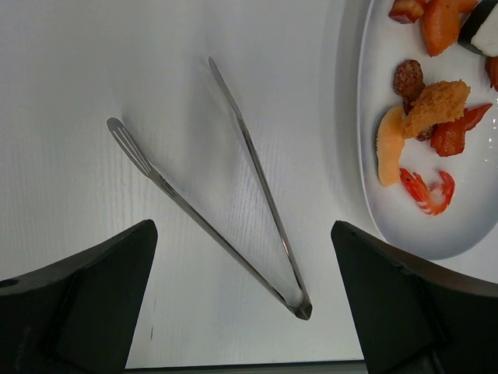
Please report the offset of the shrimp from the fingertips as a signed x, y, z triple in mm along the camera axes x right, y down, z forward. (196, -8, 171)
